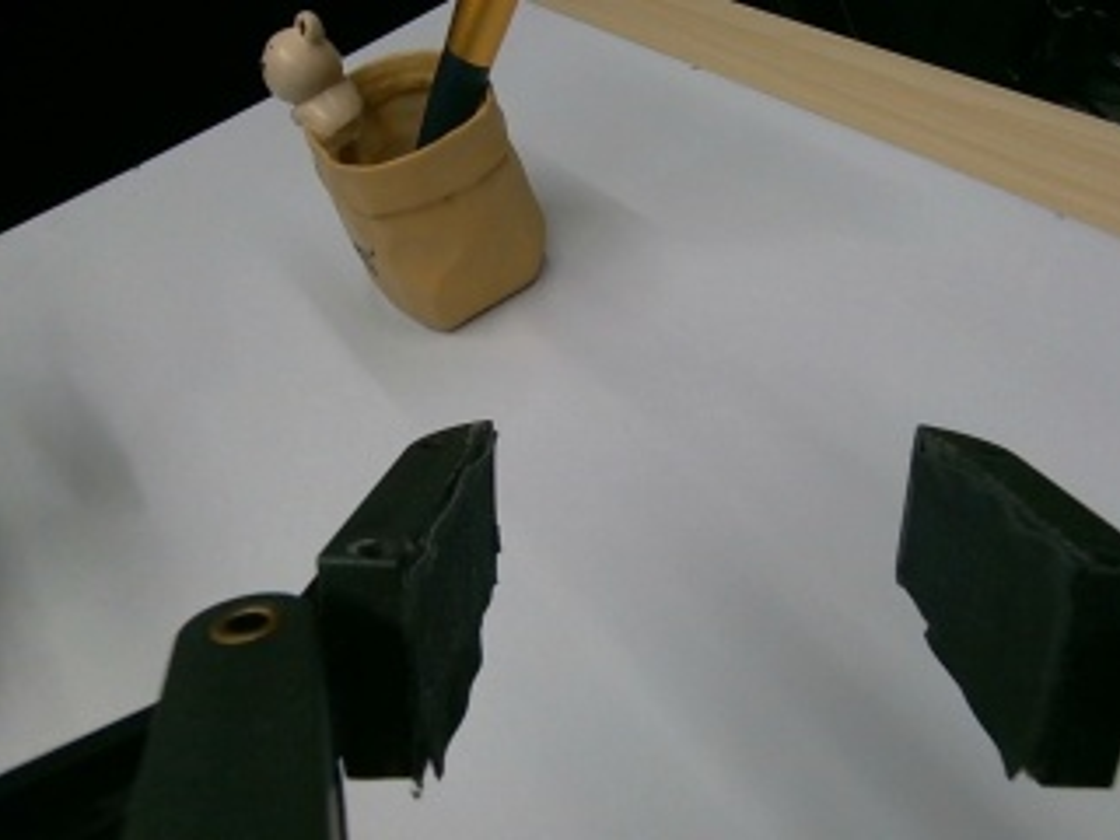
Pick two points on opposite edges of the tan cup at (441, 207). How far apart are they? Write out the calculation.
True size ~ 10.4 cm
Edge pixels: (370, 64), (491, 305)
Size in the image = sqrt((491 - 370)**2 + (305 - 64)**2) = 270 px
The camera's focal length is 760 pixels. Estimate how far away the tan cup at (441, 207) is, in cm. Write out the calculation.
Distance from the camera = focal length * true size / size in the image = 760 * 10.4 / 270 = 29.3 cm
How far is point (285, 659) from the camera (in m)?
0.063
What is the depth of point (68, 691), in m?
0.242
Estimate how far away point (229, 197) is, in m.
0.401
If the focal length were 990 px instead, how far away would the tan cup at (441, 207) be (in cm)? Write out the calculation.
Distance from the camera = focal length * true size / size in the image = 990 * 10.4 / 270 = 38.1 cm
